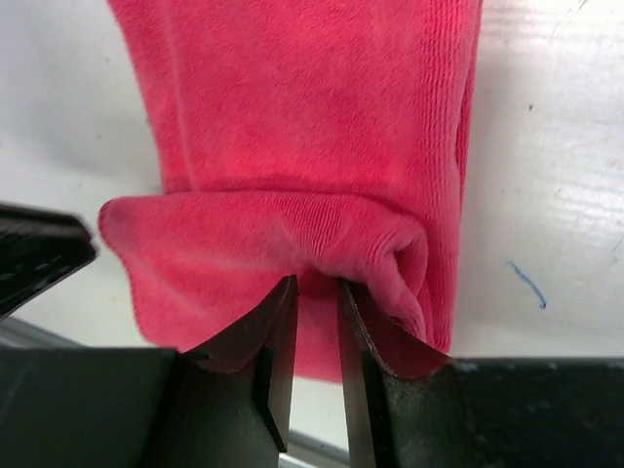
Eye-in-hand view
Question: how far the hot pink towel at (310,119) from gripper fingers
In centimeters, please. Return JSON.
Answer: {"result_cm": 6.2}

